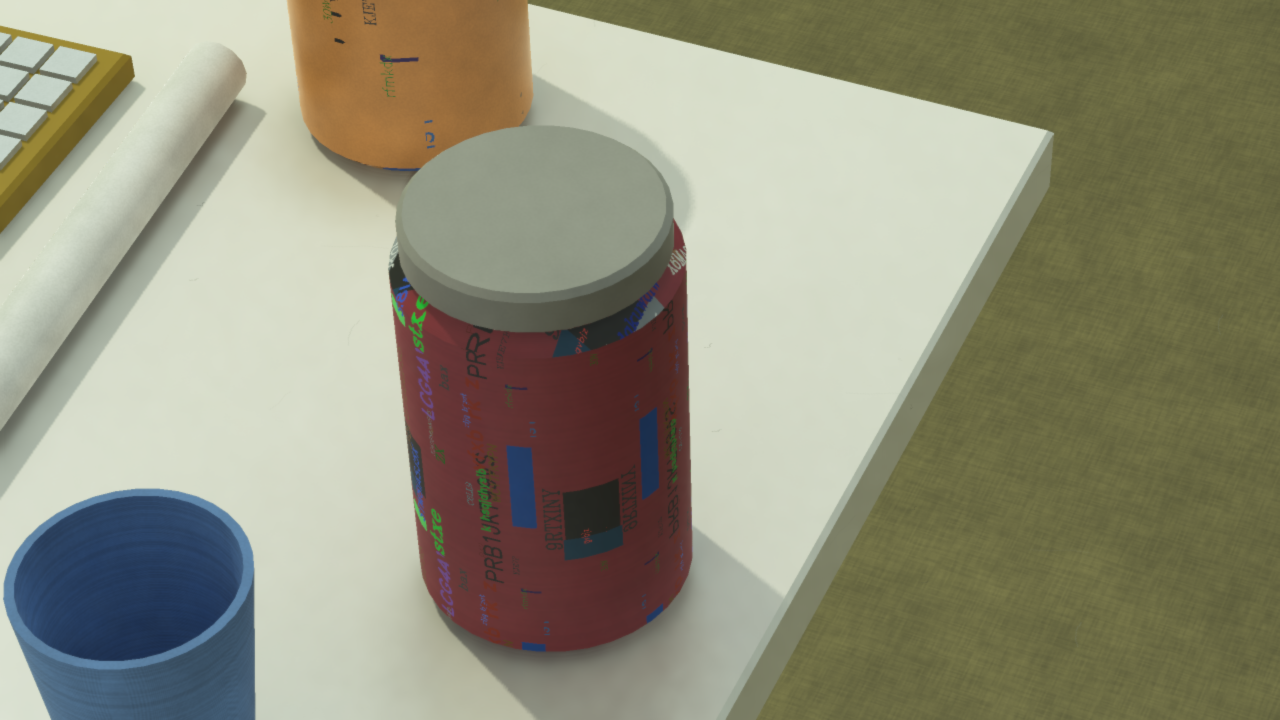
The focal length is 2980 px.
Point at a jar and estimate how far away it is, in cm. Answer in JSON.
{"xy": [545, 385], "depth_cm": 85.6}
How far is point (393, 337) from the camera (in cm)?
105.3
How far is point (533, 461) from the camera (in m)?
0.877
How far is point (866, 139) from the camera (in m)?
1.130
